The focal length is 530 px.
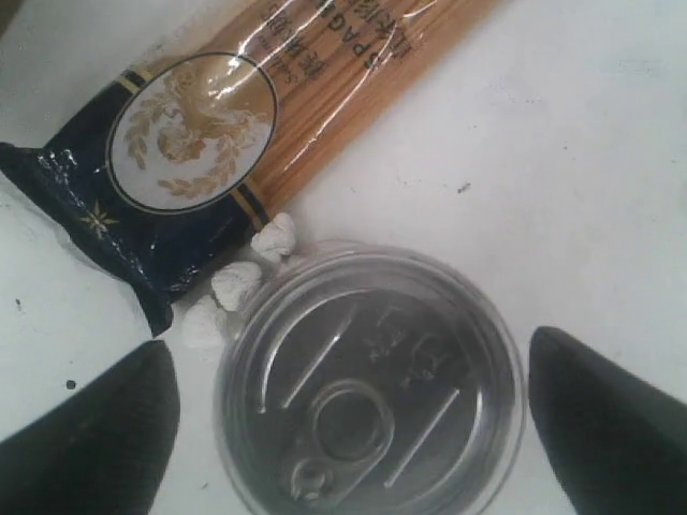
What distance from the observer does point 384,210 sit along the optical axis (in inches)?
10.03

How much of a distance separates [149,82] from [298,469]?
0.16m

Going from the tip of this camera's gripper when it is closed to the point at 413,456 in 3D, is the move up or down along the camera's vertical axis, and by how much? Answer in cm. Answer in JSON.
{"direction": "down", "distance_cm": 2.1}

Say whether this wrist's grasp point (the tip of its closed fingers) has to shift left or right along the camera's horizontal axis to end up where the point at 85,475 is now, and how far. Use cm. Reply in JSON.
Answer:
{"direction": "left", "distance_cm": 3.7}

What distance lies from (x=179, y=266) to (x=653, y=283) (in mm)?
228

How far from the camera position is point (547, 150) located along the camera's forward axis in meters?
0.26

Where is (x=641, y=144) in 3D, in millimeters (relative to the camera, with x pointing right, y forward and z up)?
(150, 268, 45)

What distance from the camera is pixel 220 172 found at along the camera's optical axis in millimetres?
223

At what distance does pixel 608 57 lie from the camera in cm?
26.8

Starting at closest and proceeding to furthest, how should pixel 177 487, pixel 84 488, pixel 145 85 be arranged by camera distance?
pixel 84 488
pixel 145 85
pixel 177 487

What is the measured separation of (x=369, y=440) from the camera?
130 mm

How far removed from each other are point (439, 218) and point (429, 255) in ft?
0.06

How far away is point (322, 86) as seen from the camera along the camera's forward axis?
234mm

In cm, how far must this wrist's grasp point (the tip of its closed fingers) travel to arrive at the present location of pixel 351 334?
1.3

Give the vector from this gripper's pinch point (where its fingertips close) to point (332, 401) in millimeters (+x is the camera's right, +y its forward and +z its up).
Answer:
(-4, 9, -7)

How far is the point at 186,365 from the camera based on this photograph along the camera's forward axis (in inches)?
4.40

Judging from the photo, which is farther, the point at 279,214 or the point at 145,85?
the point at 279,214

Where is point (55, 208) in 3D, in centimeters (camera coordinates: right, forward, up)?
(-11.5, 21.3, 1.0)

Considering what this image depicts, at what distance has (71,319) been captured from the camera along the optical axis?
239mm

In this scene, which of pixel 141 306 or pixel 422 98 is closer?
pixel 141 306

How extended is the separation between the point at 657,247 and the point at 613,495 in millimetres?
225

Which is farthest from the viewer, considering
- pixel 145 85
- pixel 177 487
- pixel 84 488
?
pixel 177 487

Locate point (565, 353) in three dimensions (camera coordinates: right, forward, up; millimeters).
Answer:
(43, 102, -23)

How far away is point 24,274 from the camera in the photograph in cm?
23.8

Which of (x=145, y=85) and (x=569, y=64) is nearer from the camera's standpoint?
(x=145, y=85)
